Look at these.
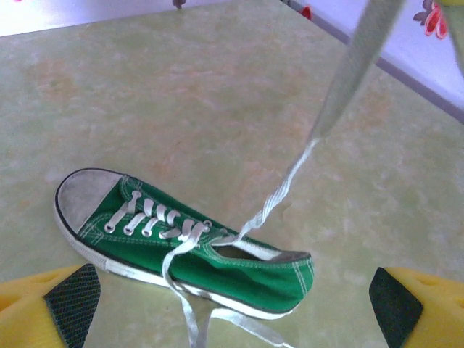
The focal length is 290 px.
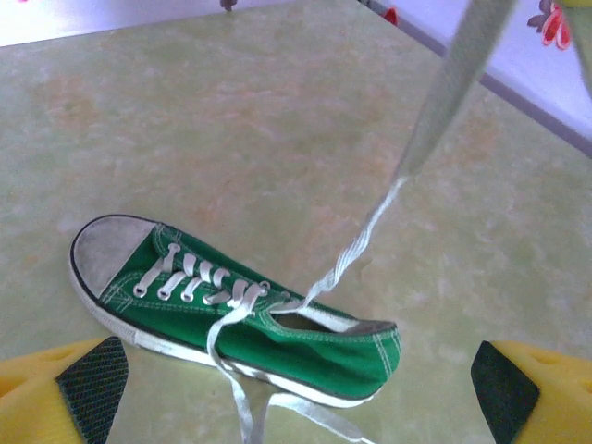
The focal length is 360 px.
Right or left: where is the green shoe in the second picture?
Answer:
Left
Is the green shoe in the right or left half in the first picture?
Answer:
Left
